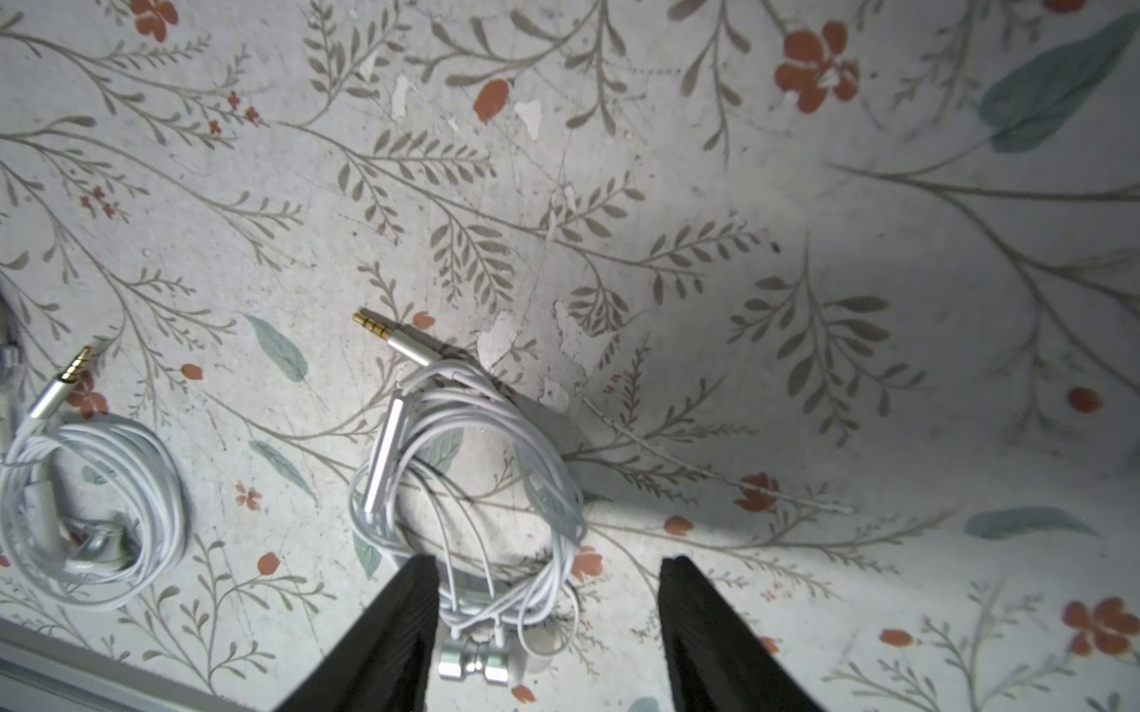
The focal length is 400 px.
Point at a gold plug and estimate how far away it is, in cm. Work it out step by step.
Pixel: (362, 320)
Endpoints: (354, 315), (391, 336)
Apparent size = sqrt((391 - 354)^2 + (336 - 315)^2) = 43 px
True size ≈ 1.3 cm
Depth = focal length * true size / apparent size = 400 * 1.3 / 43 = 12.1 cm
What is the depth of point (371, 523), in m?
0.13
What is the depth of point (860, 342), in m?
0.11
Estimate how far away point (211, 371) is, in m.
0.14
